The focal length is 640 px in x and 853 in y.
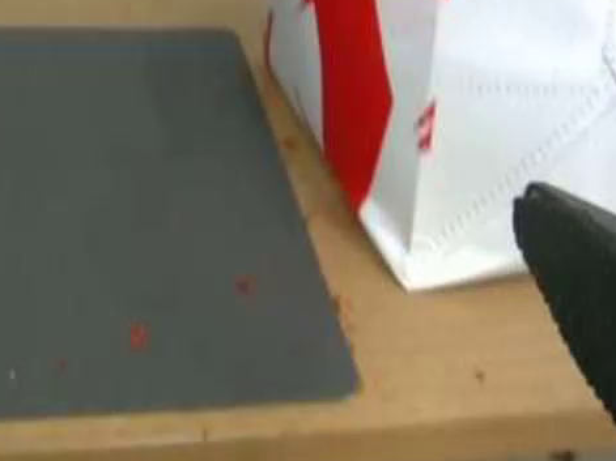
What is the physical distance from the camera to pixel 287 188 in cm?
43.3

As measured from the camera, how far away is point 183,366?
30.4 centimetres

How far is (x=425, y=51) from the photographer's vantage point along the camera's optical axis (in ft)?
1.076

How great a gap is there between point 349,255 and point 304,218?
3.8 centimetres

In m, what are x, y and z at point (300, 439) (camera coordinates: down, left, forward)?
(0.070, 0.005, 0.291)

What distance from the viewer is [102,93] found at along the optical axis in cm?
50.1

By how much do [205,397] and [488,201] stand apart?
173 mm

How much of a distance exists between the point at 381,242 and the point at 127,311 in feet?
0.483

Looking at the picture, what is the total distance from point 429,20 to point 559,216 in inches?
8.58

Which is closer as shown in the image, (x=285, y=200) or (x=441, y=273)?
(x=441, y=273)

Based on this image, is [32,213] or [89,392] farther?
[32,213]

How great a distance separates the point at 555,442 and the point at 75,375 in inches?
9.01

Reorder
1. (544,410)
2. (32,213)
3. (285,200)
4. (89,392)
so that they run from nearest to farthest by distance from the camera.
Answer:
(89,392), (544,410), (32,213), (285,200)

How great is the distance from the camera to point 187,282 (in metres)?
0.348

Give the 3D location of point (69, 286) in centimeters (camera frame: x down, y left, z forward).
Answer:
(2.3, 12.9, 33.1)

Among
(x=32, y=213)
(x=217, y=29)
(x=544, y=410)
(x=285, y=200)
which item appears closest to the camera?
(x=544, y=410)

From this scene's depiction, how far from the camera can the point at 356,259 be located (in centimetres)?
38.9

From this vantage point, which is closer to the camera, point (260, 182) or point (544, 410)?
point (544, 410)

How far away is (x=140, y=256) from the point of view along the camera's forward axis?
35.7 cm

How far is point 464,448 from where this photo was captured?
31.7 centimetres

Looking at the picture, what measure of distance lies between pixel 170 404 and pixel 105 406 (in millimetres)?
30

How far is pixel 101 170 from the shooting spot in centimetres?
41.8

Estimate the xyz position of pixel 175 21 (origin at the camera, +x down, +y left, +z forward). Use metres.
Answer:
(-0.164, 0.138, 0.649)
